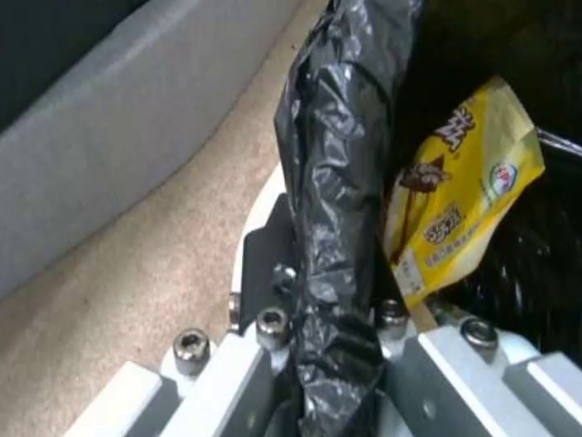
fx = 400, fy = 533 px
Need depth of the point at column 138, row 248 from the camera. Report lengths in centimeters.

Around 50.9 centimeters.

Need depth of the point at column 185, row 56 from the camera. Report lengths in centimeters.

Around 50.1 centimeters.

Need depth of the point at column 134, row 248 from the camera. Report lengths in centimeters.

Around 51.0 centimeters.

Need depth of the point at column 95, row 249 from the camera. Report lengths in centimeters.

Around 51.6 centimeters.

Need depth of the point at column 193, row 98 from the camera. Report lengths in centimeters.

Around 54.1 centimeters.

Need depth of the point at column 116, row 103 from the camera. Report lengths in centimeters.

Around 44.9 centimeters.

